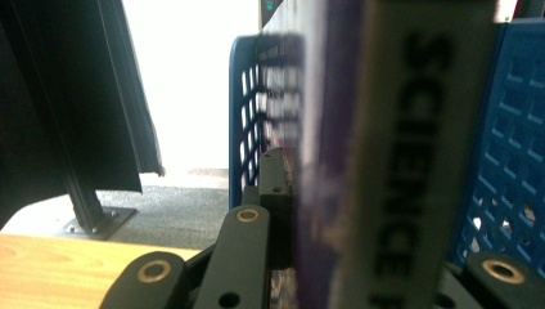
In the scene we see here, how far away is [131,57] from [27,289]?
135.4cm

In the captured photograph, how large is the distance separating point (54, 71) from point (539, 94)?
4.935 feet

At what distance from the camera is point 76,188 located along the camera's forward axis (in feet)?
4.31

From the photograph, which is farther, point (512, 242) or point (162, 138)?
point (162, 138)

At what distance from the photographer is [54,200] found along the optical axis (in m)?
1.35

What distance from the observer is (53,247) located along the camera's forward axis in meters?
0.40

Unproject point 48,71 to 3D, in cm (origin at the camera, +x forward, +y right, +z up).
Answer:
(114.6, -92.6, 34.2)

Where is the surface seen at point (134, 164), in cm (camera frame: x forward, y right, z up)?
(133.9, -66.2, -4.8)

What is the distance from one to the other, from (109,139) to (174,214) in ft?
1.58

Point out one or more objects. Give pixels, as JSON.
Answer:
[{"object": "book", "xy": [400, 129]}]

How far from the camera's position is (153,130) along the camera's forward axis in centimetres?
167.2

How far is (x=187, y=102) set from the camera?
63.99 inches

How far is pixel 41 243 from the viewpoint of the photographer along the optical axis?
41.1 cm

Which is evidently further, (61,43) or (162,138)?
(162,138)

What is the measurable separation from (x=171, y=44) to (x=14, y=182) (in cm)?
95.5

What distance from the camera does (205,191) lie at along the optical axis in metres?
1.66

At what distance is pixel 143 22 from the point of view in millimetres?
1464

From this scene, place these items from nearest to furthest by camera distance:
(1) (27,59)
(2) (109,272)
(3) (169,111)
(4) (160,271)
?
1. (4) (160,271)
2. (2) (109,272)
3. (1) (27,59)
4. (3) (169,111)
